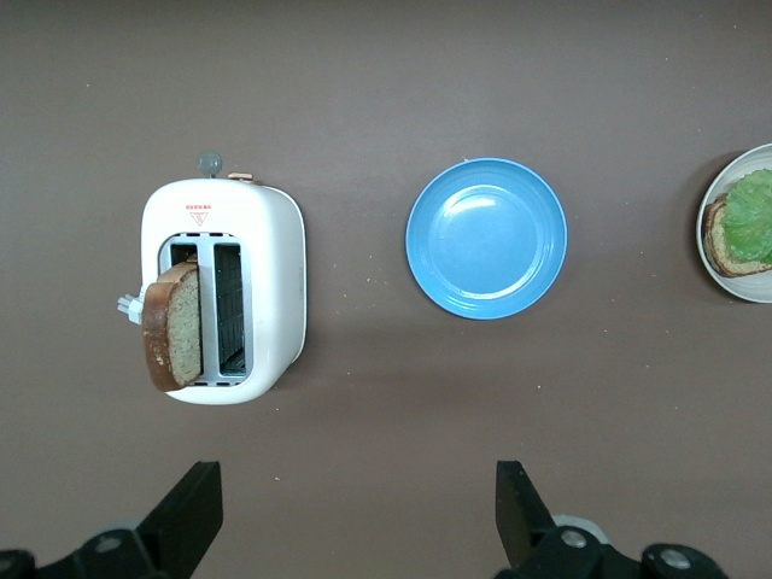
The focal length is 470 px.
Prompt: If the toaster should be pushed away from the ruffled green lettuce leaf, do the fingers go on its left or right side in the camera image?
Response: right

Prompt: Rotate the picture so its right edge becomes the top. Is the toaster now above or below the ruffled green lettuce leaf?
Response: below

